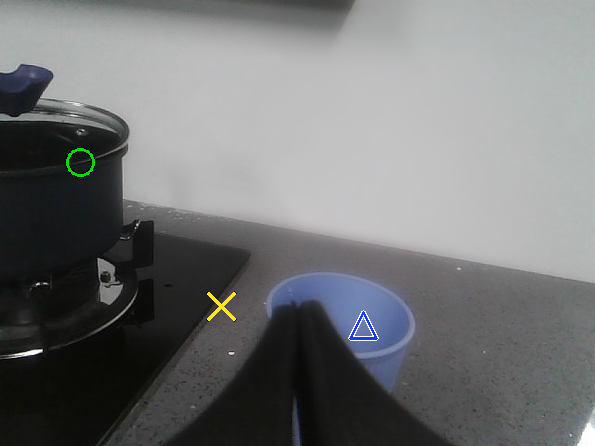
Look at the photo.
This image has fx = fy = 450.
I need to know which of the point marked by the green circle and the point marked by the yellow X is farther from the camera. Seen from the camera, of the point marked by the green circle and the point marked by the yellow X the further one is the point marked by the yellow X.
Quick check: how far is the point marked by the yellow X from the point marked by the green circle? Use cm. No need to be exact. The distance from the point marked by the yellow X to the point marked by the green circle is 18 cm.
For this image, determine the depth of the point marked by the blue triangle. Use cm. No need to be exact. The z-distance from the camera to the point marked by the blue triangle is 28 cm.
